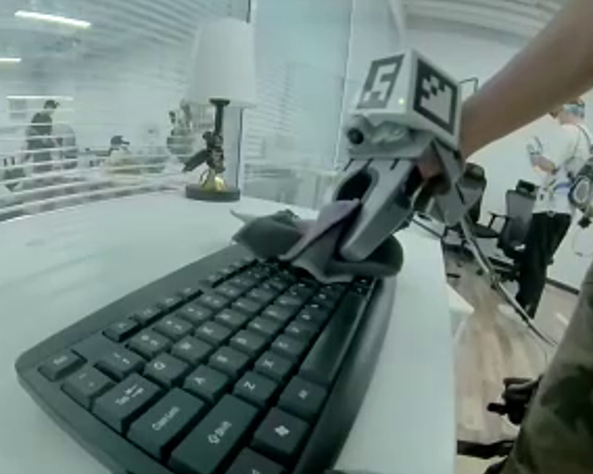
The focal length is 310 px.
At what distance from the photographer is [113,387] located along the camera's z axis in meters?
0.101

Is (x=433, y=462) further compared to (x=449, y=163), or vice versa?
(x=449, y=163)

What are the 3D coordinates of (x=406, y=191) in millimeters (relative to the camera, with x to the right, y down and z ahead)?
(96, -42, 286)

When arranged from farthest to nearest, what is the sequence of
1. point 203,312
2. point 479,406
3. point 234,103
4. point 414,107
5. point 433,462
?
1. point 479,406
2. point 234,103
3. point 414,107
4. point 203,312
5. point 433,462

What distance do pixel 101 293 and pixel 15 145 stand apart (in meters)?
0.400

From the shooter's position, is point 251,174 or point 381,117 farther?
point 251,174

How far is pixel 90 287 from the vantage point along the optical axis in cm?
22.3

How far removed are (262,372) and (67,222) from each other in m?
0.432

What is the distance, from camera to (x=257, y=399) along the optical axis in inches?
4.50

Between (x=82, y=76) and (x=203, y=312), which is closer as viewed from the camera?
(x=203, y=312)

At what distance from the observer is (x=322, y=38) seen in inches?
55.31

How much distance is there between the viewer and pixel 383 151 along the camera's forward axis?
0.979 feet

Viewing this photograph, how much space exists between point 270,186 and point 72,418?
3.734 ft

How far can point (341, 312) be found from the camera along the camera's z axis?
21.2 cm

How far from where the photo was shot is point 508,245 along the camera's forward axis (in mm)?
3084

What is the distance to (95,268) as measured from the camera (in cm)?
26.1

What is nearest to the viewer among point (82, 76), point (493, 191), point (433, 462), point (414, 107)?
point (433, 462)

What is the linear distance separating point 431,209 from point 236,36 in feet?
1.733

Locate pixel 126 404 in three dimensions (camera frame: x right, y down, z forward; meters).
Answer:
(-0.062, 0.059, 0.093)

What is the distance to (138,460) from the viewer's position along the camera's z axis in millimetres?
77

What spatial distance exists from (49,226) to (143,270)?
0.789ft

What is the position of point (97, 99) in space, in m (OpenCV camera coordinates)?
(-0.361, -0.285, 0.535)

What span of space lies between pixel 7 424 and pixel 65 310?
0.355 ft
